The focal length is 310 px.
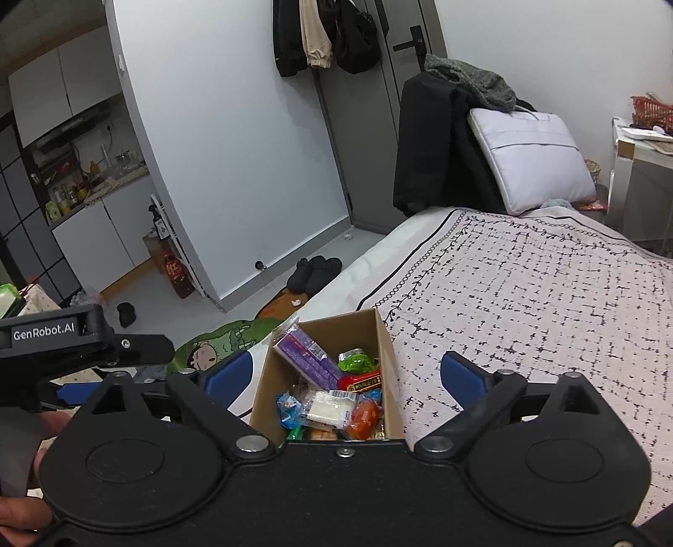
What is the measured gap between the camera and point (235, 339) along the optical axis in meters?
1.240

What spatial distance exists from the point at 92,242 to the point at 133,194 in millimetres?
488

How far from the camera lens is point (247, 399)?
0.441 meters

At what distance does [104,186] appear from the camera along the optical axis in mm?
1758

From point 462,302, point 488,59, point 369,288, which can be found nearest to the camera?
point 462,302

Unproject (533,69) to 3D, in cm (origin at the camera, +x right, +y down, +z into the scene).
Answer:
(60.1, -66.6, 70.1)

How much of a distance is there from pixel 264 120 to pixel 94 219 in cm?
154.9

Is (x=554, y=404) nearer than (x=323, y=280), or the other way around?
(x=554, y=404)

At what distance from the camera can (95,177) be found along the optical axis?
1841mm

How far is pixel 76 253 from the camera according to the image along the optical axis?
5.508 feet

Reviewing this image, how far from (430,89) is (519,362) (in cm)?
62.0

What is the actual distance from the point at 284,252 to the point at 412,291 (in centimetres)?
113.9

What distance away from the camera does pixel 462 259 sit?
0.571 meters

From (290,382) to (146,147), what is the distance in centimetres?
119.3

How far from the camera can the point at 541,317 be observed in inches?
15.94

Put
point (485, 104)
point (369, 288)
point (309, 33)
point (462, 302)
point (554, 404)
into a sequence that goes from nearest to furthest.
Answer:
1. point (554, 404)
2. point (462, 302)
3. point (369, 288)
4. point (485, 104)
5. point (309, 33)

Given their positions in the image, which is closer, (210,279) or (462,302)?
(462,302)

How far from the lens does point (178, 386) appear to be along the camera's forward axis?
75 mm

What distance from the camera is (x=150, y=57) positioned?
0.839m

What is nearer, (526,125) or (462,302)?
(462,302)

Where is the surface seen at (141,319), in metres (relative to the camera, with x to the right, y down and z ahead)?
(-1.208, 0.245, 1.570)

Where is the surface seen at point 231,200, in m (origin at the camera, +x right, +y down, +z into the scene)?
(-0.510, -0.346, 1.316)

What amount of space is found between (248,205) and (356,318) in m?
1.146
